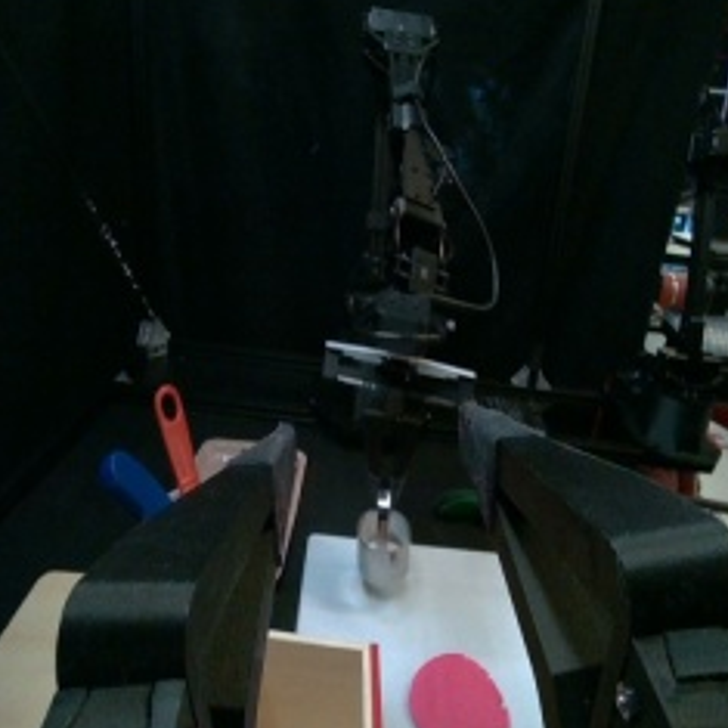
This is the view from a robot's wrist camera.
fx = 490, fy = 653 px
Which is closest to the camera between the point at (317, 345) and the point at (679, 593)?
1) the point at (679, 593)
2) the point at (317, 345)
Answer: 1) the point at (679, 593)
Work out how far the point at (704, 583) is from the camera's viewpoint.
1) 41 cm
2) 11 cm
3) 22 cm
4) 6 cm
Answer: 4) 6 cm
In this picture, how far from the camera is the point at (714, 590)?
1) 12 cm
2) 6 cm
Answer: 2) 6 cm
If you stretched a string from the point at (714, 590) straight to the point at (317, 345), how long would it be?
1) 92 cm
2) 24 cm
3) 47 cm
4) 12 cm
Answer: 1) 92 cm
